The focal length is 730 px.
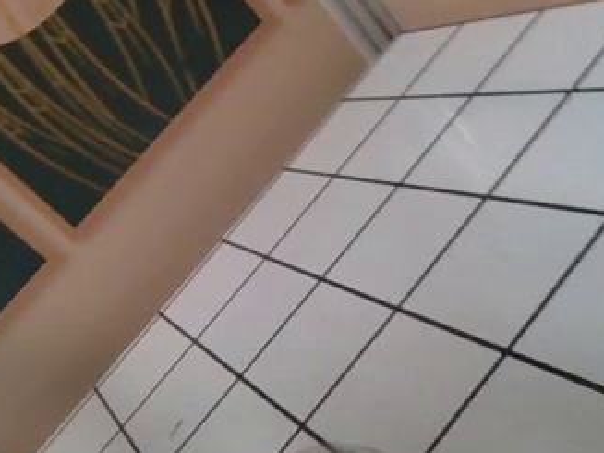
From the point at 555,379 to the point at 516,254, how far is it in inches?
4.02

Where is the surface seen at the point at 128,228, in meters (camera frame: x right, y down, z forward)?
(-0.186, 0.002, 0.768)

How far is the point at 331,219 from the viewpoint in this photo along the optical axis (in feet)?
2.093

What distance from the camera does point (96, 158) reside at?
745 mm

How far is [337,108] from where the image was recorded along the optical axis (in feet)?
2.617

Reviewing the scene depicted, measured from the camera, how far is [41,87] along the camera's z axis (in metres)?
0.711

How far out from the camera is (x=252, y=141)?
82.5 cm

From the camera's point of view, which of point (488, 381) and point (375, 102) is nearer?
point (488, 381)

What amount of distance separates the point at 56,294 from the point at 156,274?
11.1 centimetres

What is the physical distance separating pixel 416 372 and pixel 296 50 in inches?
19.39

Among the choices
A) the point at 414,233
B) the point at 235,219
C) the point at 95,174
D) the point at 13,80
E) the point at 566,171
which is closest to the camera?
the point at 566,171

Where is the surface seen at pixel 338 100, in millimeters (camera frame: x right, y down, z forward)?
(41, -146, 877)

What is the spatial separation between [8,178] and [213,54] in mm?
255

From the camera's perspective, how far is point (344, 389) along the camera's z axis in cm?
47.3

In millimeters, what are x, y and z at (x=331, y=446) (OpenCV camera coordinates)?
(18, 134, 442)

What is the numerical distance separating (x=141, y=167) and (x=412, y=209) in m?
0.327

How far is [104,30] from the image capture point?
0.735 m

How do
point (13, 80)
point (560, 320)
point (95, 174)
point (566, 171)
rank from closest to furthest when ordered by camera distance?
1. point (560, 320)
2. point (566, 171)
3. point (13, 80)
4. point (95, 174)

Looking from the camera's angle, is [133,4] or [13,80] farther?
[133,4]

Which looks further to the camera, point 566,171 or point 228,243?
point 228,243

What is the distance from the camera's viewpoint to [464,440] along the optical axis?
0.385m

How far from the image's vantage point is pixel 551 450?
0.350 m

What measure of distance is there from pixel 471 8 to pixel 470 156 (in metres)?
0.240
